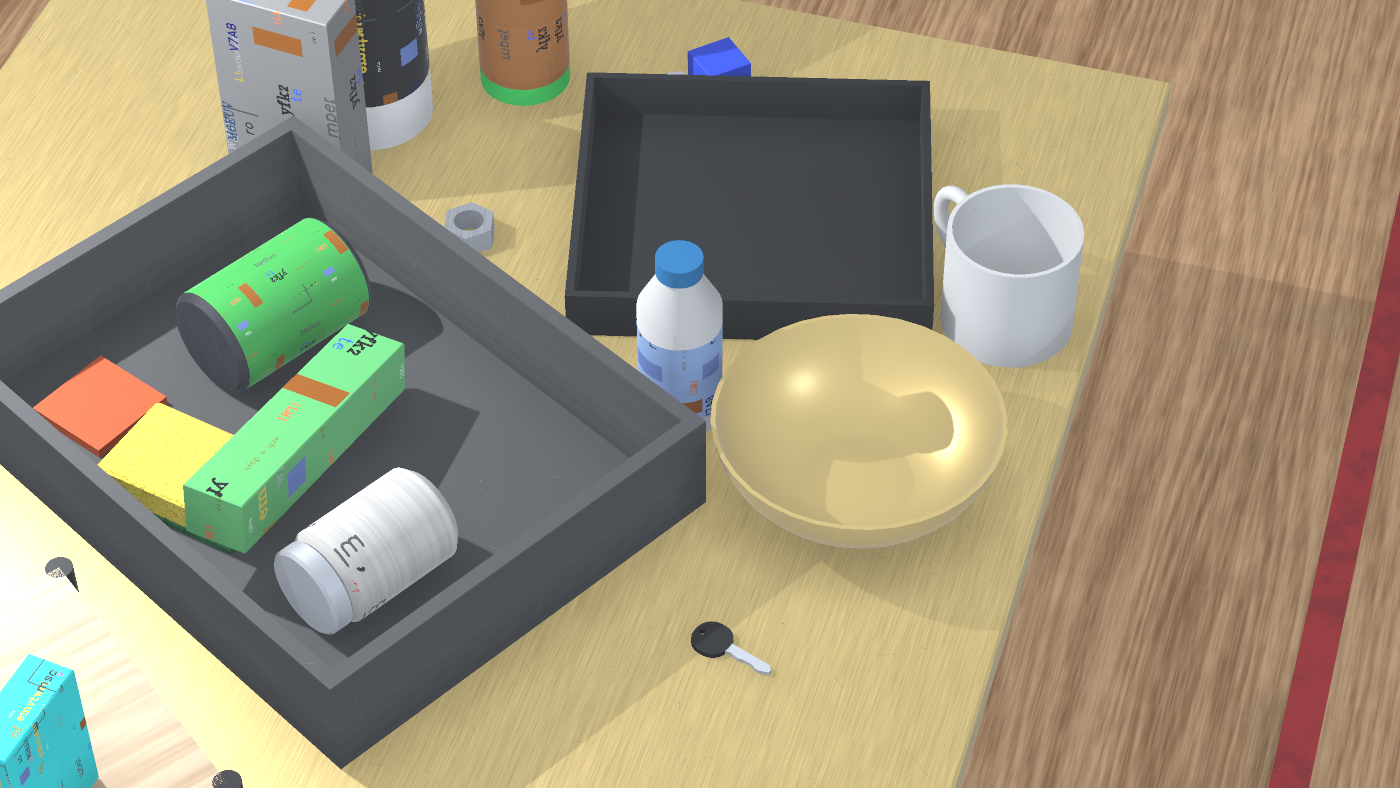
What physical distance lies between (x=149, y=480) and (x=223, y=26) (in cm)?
33.3

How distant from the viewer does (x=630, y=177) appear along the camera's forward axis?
2.159m

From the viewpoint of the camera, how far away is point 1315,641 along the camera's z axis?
1667 mm

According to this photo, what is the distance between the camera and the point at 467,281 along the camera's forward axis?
2.012 metres

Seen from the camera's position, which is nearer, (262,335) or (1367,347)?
(1367,347)

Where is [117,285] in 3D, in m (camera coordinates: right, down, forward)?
(-0.386, -0.072, 2.042)

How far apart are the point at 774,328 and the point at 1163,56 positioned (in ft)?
4.413

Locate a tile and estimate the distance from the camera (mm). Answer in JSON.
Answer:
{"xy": [99, 405], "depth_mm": 1997}

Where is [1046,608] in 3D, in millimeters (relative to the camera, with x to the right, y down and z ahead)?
(309, 191, 2747)

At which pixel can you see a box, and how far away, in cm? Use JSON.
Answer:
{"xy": [294, 438], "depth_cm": 189.1}

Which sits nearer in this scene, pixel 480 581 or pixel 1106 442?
pixel 480 581

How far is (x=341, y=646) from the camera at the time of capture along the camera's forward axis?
1867mm

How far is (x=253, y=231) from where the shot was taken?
211.4 centimetres

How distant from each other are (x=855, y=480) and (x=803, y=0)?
146.2cm

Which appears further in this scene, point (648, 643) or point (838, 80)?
point (838, 80)

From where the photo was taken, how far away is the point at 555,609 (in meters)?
1.888

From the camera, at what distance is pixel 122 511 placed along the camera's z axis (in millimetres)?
1852

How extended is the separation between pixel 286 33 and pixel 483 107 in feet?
0.691

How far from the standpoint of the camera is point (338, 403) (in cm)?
192.0
